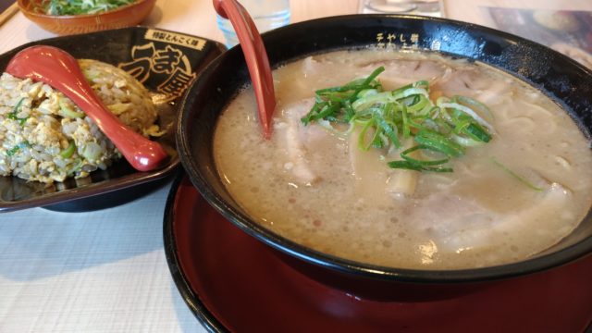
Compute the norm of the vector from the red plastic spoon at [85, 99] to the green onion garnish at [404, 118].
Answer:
About 19.4 centimeters
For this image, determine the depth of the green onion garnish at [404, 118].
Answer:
About 33.3 centimeters
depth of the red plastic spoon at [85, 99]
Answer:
About 37.3 centimeters
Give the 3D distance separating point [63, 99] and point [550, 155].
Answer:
About 29.0 centimeters
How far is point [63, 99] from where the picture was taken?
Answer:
About 37.3 centimeters
